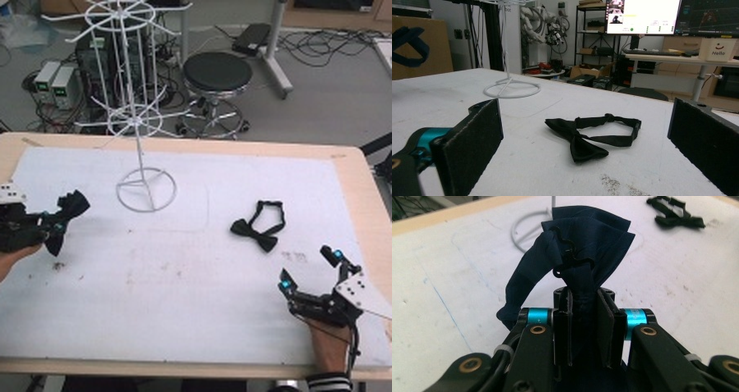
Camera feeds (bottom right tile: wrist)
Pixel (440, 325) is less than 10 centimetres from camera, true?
no
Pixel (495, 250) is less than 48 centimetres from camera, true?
yes
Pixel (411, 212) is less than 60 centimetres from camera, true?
no
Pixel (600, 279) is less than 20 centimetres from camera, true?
yes
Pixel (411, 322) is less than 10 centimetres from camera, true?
no
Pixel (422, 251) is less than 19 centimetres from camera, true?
no
